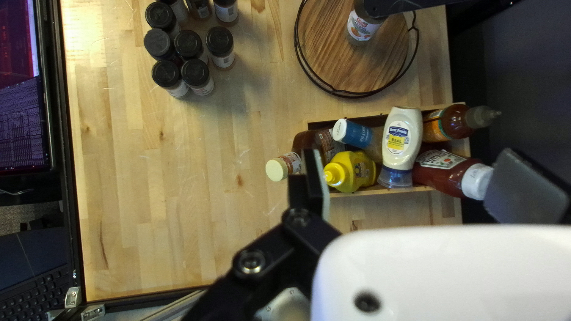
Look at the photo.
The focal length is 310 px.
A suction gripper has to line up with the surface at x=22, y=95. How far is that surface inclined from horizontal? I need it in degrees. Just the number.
29
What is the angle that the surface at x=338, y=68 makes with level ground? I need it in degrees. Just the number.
1
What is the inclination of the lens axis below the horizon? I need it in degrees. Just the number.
83
